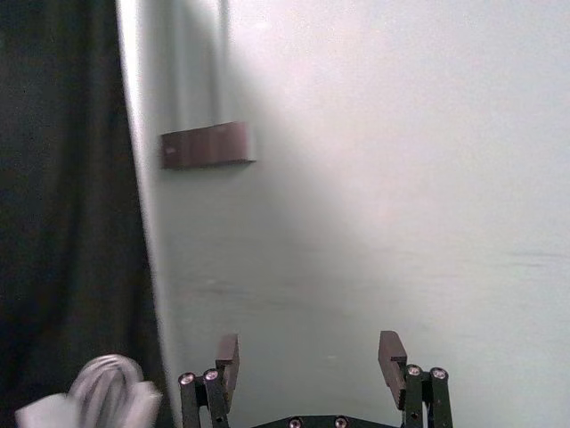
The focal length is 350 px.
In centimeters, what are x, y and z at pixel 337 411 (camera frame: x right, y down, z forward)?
(11.5, 42.4, 75.1)

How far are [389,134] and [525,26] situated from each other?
0.26 metres

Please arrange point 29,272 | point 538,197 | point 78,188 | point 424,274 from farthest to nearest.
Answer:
point 78,188, point 29,272, point 424,274, point 538,197

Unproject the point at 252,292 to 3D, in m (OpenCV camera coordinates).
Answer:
(-0.075, 0.185, 0.830)

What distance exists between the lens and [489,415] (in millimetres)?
619

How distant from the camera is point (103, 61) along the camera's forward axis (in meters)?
0.85

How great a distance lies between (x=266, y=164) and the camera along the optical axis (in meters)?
0.79

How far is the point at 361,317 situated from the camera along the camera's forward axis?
71.3 centimetres

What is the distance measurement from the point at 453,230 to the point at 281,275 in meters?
0.37

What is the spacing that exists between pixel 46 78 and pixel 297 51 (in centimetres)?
56.0

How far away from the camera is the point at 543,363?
577 mm

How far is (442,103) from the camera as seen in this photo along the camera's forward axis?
61.9 centimetres

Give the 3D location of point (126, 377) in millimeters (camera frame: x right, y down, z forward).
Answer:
(-123, 127, 271)

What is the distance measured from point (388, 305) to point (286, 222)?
0.27 meters

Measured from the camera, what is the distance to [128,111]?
2.930 feet

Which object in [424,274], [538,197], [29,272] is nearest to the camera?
[538,197]

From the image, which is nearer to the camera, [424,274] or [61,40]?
[424,274]

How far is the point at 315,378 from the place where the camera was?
0.77 meters

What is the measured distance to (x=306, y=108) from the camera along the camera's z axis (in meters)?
0.73

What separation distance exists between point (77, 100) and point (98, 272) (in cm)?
41.6

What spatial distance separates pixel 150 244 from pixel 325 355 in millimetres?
502

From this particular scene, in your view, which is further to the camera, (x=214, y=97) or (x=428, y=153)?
(x=214, y=97)
